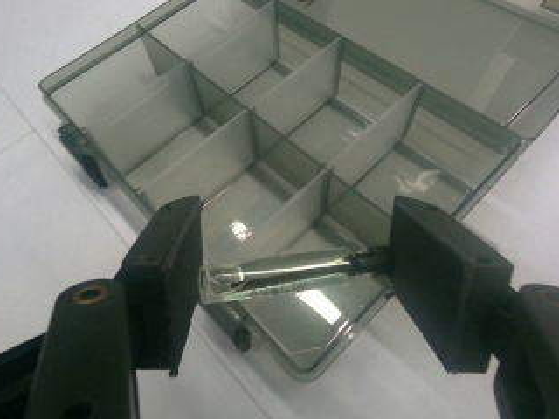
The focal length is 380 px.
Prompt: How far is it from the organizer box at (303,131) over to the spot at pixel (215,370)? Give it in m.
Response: approx 0.133 meters

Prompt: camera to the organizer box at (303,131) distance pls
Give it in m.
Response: Depth: 0.218 meters.

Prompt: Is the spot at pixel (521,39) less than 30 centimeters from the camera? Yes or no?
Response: Yes.

